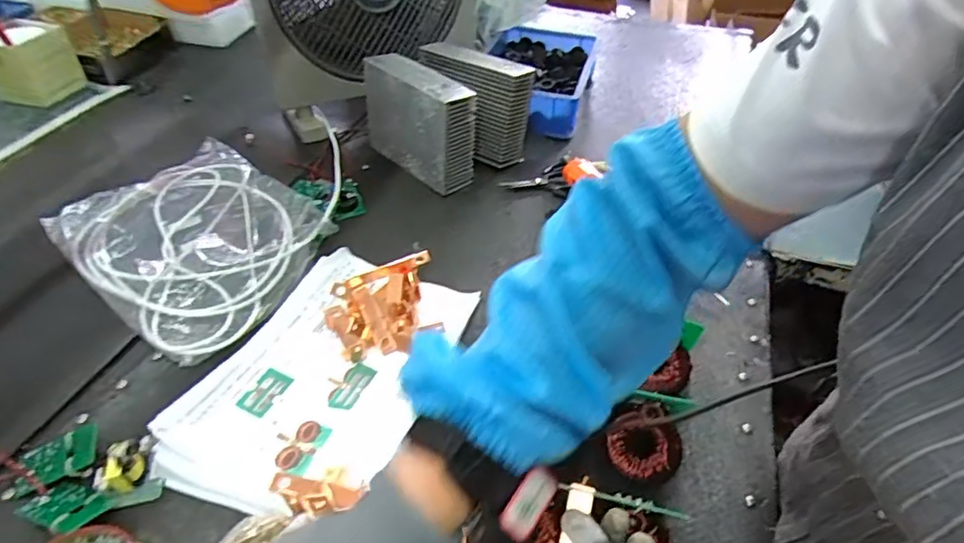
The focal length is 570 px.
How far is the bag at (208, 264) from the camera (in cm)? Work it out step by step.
Endpoints: (74, 268), (337, 143)
Physical size ≈ 39.0 cm
Size in pixels = √((337 − 74)² + (268 − 143)²) = 291 px
Distance from the camera = focal length × physical size / size in pixels = 570 × 39.0 / 291 = 76.4 cm
